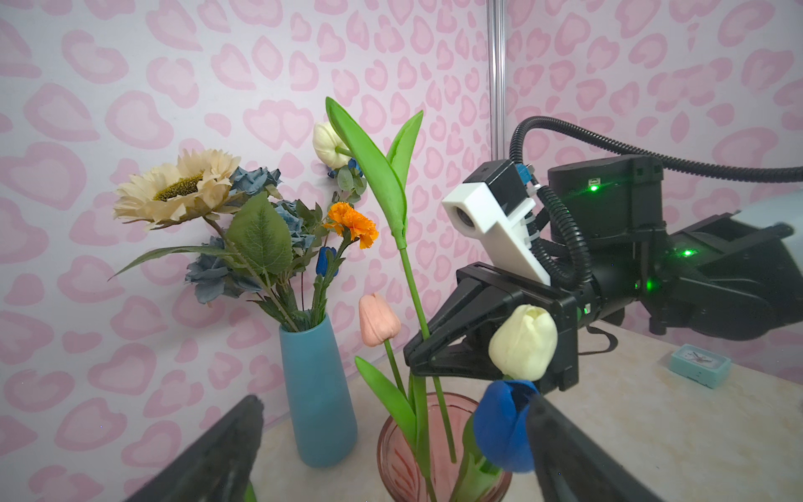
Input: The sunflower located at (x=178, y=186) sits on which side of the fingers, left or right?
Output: left
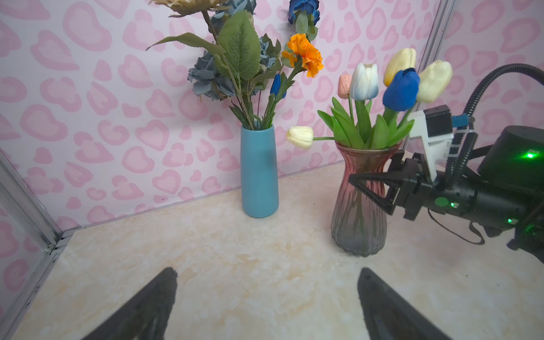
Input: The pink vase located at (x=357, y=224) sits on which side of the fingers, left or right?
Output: right
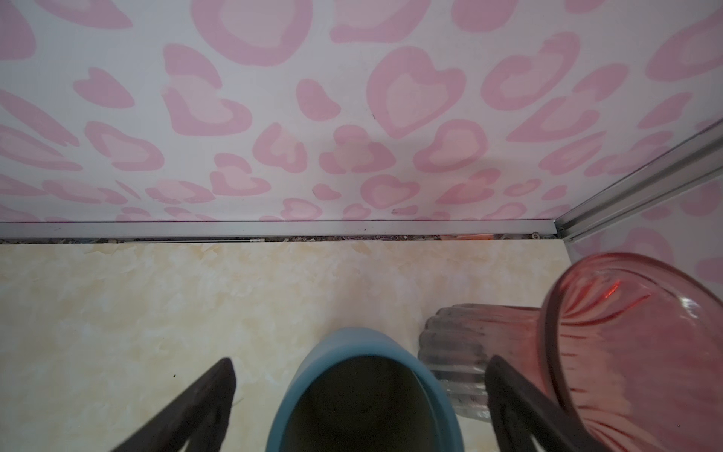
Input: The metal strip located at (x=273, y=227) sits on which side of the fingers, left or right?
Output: left
